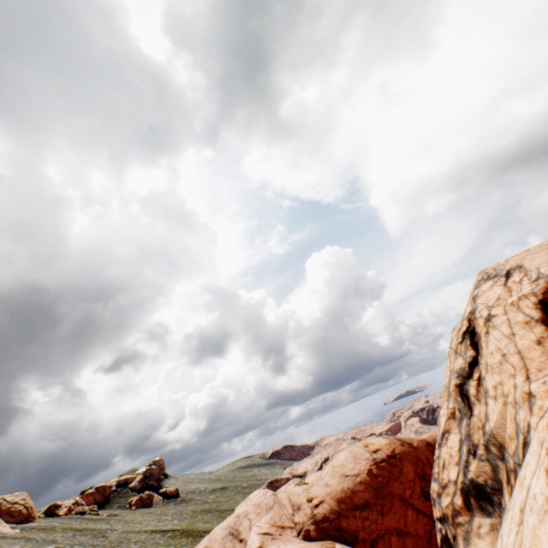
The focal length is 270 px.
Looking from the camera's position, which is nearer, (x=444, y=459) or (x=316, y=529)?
(x=444, y=459)

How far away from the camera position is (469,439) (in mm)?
11016

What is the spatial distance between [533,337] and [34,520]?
281 ft

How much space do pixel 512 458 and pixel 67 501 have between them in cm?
9634

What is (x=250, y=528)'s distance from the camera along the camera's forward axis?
16969 mm

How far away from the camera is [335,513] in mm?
15812

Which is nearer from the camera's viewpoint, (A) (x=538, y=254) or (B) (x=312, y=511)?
(A) (x=538, y=254)

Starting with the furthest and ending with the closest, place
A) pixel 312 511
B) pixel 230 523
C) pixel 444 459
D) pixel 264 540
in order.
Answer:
pixel 230 523, pixel 312 511, pixel 264 540, pixel 444 459

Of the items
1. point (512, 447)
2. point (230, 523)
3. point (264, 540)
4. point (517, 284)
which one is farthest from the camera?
point (230, 523)

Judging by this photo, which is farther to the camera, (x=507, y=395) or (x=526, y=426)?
(x=507, y=395)

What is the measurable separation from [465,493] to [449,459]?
60.2 inches

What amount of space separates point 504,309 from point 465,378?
364 cm

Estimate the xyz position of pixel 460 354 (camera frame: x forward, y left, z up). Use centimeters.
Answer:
(1234, -838, -364)

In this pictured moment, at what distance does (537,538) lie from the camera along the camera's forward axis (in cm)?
664

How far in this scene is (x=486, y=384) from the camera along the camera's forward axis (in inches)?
420

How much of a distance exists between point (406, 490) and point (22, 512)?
251 ft

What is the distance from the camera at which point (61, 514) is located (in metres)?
62.3

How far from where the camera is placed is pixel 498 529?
30.1 ft

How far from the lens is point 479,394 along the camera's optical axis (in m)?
11.1

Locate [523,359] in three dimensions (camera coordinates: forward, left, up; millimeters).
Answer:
(9078, -8270, -2823)

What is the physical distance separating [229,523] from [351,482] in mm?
8332

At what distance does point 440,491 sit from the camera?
1186 centimetres

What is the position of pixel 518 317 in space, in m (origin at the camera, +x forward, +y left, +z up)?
(9.39, -8.38, -1.48)
